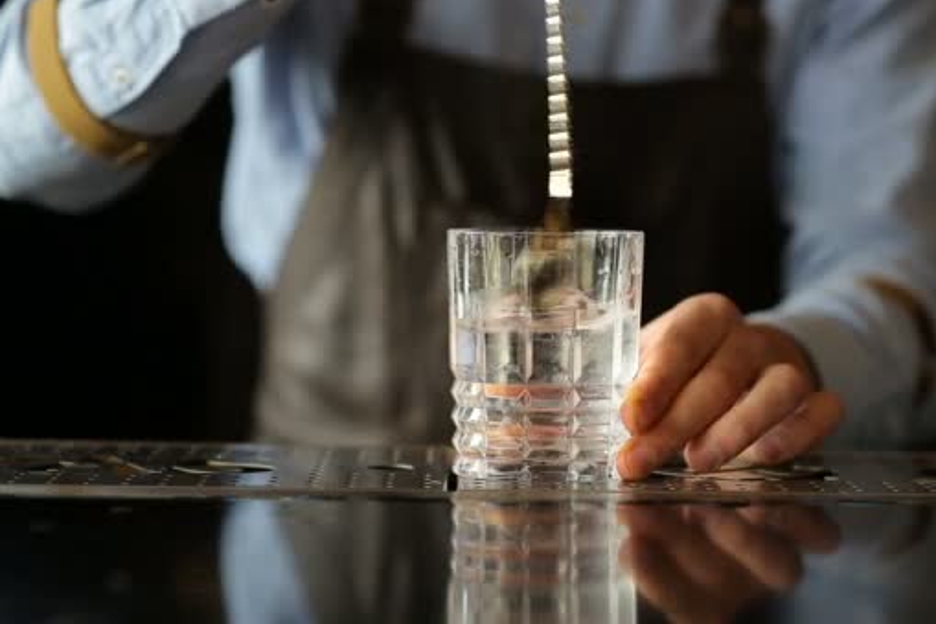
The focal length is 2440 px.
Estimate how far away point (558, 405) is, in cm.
104.1
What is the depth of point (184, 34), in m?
1.36
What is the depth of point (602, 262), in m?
1.03
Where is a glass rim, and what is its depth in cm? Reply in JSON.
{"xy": [543, 232], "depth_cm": 102.1}
